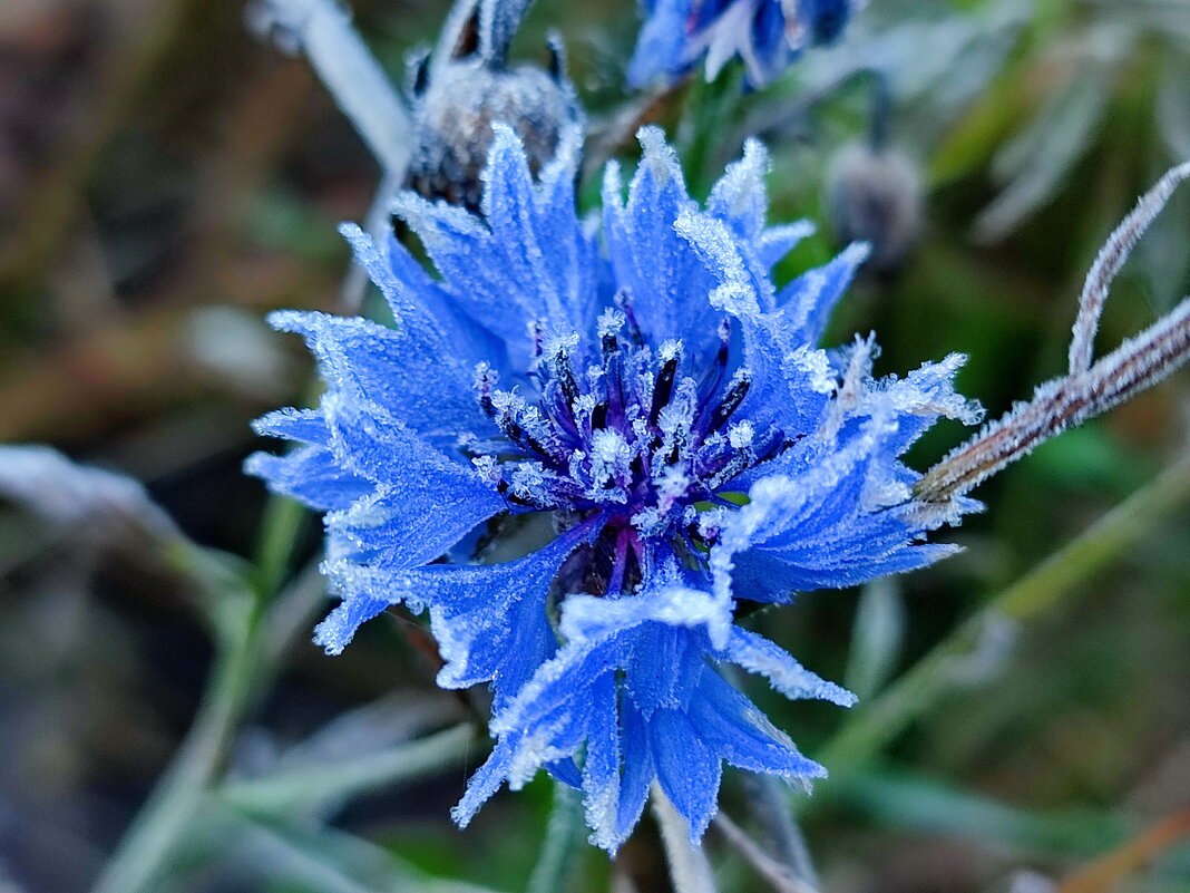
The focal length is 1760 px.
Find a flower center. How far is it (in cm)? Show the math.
Location: (622, 438)
Edges: (469, 445), (783, 448)
Span in the image = sqrt((783 - 469)**2 + (448 - 445)**2) = 314 px
Physical span ~ 1.7 cm
Depth = focal length * physical span / span in the image = 1760 * 1.7 / 314 = 9.5 cm
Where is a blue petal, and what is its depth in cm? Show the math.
Location: (514, 248)
Edges: (495, 126), (530, 357)
Span in the image = sqrt((530 - 495)**2 + (357 - 126)**2) = 234 px
Physical span ~ 1.3 cm
Depth = focal length * physical span / span in the image = 1760 * 1.3 / 234 = 9.8 cm
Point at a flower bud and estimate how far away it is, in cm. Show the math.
Location: (474, 115)
Edges: (409, 164), (564, 76)
Span in the image = sqrt((564 - 409)**2 + (164 - 76)**2) = 178 px
Physical span ~ 1.1 cm
Depth = focal length * physical span / span in the image = 1760 * 1.1 / 178 = 10.9 cm
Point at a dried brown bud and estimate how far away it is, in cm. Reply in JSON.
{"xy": [875, 202], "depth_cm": 12.9}
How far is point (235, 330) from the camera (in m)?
0.17
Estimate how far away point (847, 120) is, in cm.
15.3
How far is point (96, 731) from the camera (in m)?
0.17
